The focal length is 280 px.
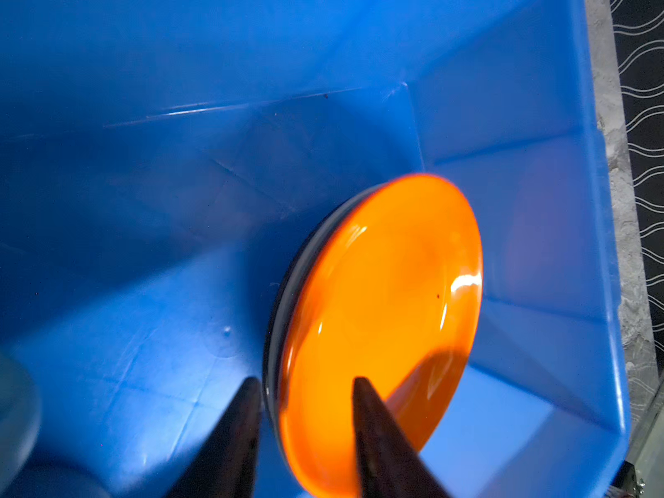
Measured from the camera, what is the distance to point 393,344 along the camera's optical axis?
6.45 inches

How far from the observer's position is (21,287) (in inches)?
4.05

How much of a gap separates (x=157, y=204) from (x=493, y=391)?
0.804 feet

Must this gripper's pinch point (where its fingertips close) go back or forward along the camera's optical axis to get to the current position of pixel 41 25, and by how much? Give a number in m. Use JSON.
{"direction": "back", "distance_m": 0.037}

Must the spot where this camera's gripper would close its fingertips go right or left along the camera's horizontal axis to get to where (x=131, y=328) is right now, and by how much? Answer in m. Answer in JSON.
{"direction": "left", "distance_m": 0.085}

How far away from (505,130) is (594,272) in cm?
8.4

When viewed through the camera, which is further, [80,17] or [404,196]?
[404,196]

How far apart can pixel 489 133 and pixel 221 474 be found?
19.7 centimetres

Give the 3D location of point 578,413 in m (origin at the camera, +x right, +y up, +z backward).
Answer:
(0.147, -0.092, -0.186)

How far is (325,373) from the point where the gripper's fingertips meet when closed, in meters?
0.037

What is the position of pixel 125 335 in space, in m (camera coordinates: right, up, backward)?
(-0.096, -0.038, -0.123)

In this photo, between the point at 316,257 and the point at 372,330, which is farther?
the point at 372,330

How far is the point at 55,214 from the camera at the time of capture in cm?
10.7

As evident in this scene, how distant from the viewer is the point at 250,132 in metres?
0.146

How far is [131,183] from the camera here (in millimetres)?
120

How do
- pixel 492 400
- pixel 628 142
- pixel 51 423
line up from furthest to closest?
pixel 628 142
pixel 492 400
pixel 51 423

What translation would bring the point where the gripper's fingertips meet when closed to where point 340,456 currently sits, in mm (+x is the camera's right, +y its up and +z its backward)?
(12, -41, -34)

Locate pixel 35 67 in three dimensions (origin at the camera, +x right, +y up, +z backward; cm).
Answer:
(-8.6, 4.9, -7.1)

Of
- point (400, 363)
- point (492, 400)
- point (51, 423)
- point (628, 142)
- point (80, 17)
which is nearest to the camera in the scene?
point (80, 17)

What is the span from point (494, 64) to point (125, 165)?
19.8 cm

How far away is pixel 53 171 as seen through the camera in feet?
0.344

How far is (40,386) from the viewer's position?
0.108 meters

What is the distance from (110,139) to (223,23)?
0.076 metres

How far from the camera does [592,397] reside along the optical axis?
178 mm

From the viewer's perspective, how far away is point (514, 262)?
18.7cm

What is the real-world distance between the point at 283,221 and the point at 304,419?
9.2 cm
